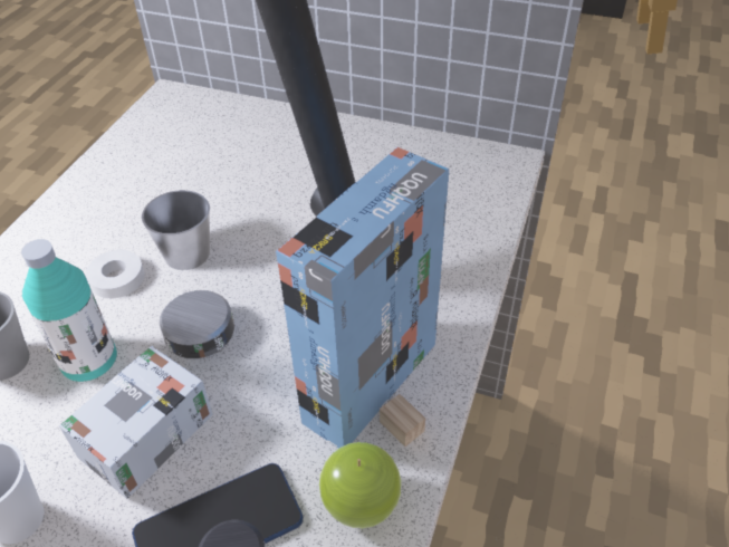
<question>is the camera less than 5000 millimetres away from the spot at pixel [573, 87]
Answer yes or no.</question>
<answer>Yes</answer>
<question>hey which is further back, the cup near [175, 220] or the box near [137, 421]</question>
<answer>Looks like the cup.</answer>
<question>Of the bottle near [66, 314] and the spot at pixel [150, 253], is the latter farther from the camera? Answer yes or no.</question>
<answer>Yes</answer>
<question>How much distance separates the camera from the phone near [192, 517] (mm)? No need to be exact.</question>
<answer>The camera is 717 millimetres from the phone near [192, 517].</answer>
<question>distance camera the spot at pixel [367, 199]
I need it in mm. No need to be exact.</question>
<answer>Roughly 647 millimetres from the viewpoint.</answer>
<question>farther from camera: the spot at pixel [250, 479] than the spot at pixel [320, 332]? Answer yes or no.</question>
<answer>Yes</answer>
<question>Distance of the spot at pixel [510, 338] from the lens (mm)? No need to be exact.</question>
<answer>1458 millimetres from the camera.</answer>
